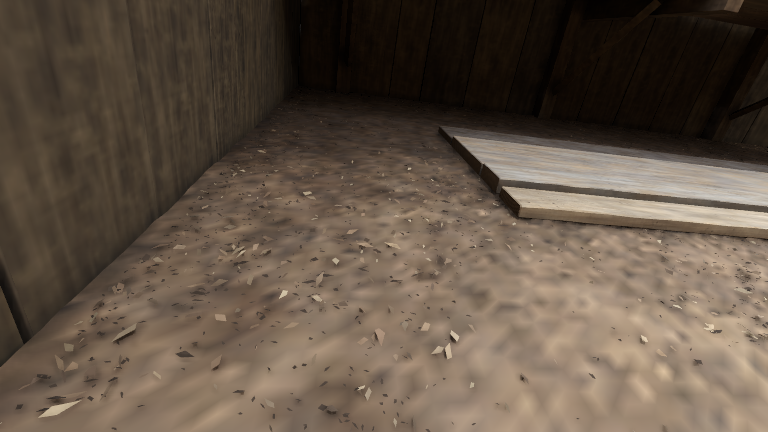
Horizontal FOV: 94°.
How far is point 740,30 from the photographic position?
1.680 metres

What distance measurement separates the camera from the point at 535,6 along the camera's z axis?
1.562m

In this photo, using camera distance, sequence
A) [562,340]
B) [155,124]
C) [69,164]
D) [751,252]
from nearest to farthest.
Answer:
[69,164]
[562,340]
[155,124]
[751,252]

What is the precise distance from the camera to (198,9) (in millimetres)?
503

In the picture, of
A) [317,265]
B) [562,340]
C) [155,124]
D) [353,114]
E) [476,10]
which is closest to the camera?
[562,340]

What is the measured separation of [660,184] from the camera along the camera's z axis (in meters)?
0.771

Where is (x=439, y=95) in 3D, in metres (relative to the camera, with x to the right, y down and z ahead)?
(0.260, -0.564, 1.692)

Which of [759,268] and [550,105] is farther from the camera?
[550,105]

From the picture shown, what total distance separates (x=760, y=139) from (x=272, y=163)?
2.583m

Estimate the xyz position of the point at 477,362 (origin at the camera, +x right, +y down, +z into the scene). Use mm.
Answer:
(77, 121, 299)

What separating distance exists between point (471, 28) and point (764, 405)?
5.278ft

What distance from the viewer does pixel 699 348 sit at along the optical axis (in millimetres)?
353

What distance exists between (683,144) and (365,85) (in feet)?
4.717

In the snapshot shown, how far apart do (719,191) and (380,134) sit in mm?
786

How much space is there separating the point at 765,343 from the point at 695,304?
0.212 ft

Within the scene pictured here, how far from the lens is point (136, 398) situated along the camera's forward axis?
0.232 meters

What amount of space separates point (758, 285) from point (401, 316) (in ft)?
1.690

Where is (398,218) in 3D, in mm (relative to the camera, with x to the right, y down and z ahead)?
(21, 4, 527)

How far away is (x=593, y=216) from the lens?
595 millimetres

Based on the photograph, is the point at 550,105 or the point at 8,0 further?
the point at 550,105

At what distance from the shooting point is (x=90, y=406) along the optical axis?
0.223 metres

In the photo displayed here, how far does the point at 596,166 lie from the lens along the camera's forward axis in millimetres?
858

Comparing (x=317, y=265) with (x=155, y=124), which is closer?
(x=317, y=265)
